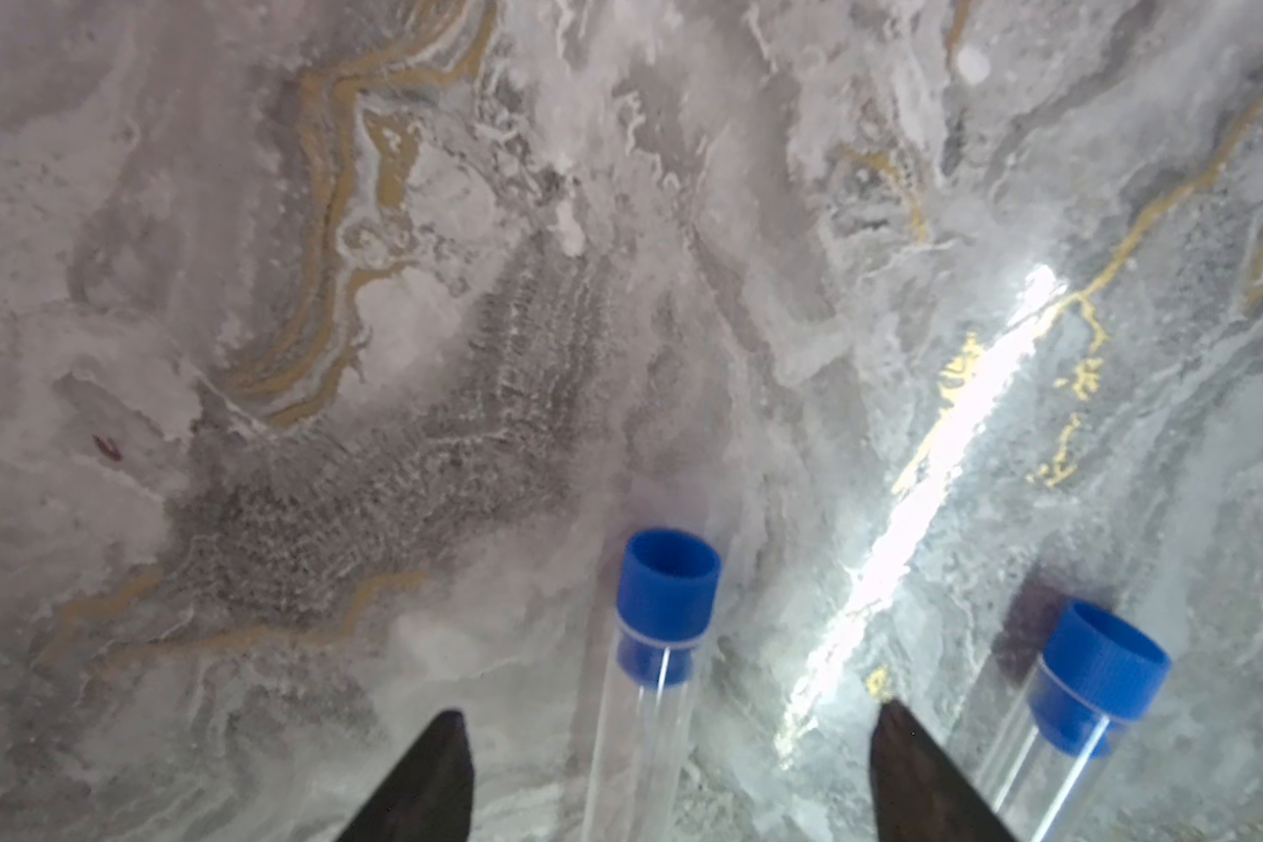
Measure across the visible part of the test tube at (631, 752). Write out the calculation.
Actual span ~ 1.6 cm
Opposite edges: (594, 746), (682, 762)
Span in the image = sqrt((682 - 594)**2 + (762 - 746)**2) = 89 px
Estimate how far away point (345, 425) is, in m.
0.112
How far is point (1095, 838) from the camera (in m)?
0.128
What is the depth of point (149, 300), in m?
0.108
